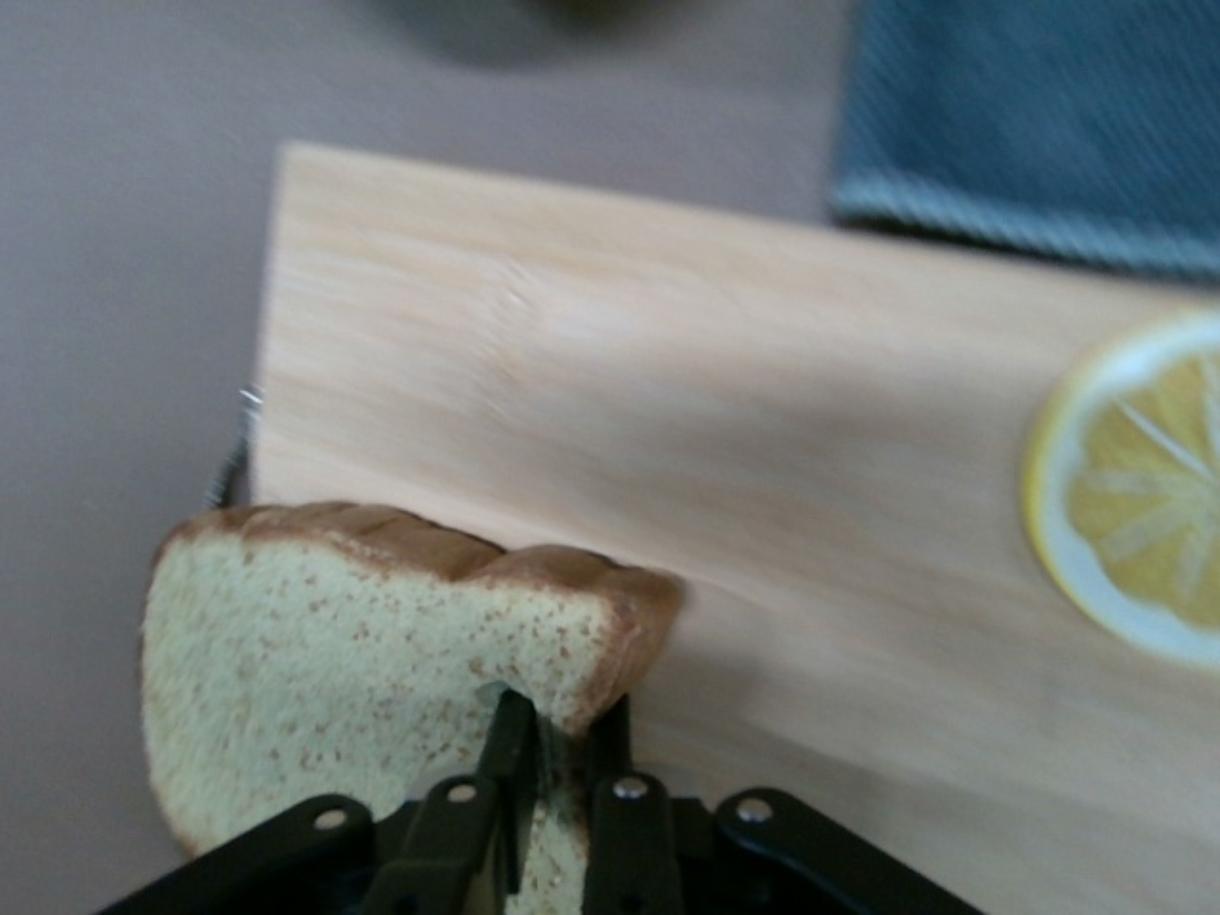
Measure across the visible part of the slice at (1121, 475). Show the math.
Actual span ≈ 5.1 cm
Edges: (1121, 342), (1121, 635)
Span in the image = 635 - 342 = 293 px
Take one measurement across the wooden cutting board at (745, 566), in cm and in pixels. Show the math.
Actual span ≈ 12.1 cm
Edges: (708, 796), (800, 228)
Span in the image = sqrt((800 - 708)^2 + (796 - 228)^2) = 575 px
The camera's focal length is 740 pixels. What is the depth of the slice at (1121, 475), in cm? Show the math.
Distance from the camera = focal length * actual span / span in the image = 740 * 5.1 / 293 = 12.9 cm
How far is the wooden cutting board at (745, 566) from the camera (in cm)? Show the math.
Distance from the camera = focal length * actual span / span in the image = 740 * 12.1 / 575 = 15.6 cm
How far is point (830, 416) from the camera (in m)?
0.142
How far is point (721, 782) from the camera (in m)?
0.159
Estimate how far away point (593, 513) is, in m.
0.162
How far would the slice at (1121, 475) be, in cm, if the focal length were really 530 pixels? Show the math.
Distance from the camera = focal length * actual span / span in the image = 530 * 5.1 / 293 = 9.2 cm
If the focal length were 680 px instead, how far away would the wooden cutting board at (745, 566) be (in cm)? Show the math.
Distance from the camera = focal length * actual span / span in the image = 680 * 12.1 / 575 = 14.3 cm
